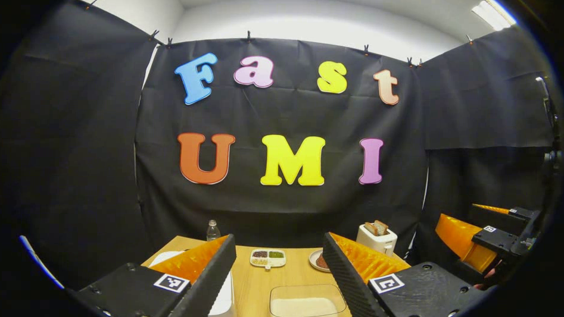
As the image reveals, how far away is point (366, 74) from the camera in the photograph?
983mm

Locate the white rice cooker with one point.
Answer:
(222, 307)

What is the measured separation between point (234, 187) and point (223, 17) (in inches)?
52.55

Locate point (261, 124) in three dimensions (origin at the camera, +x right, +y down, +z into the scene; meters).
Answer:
(-0.104, -0.201, 0.958)

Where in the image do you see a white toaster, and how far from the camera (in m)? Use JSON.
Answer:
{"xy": [377, 238], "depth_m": 0.590}

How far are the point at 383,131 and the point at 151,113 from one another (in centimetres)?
130.2

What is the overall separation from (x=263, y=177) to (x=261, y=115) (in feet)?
1.19

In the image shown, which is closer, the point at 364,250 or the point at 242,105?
the point at 364,250

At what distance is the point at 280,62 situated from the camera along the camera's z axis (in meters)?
0.96

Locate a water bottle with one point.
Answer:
(212, 230)

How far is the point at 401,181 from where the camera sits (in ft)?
3.02

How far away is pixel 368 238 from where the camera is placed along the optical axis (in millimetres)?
619

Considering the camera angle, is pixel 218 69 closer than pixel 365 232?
No

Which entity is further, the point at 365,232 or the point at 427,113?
the point at 427,113

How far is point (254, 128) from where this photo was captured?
95.3cm

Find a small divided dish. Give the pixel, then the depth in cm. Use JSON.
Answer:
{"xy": [268, 258], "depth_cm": 69.0}

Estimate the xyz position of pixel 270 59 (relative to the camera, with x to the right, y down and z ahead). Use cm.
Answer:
(-7.2, -64.6, 95.9)

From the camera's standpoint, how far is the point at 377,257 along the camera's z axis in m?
0.09

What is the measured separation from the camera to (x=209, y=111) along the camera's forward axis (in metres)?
0.92

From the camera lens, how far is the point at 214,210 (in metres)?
0.90

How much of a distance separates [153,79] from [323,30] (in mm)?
1192
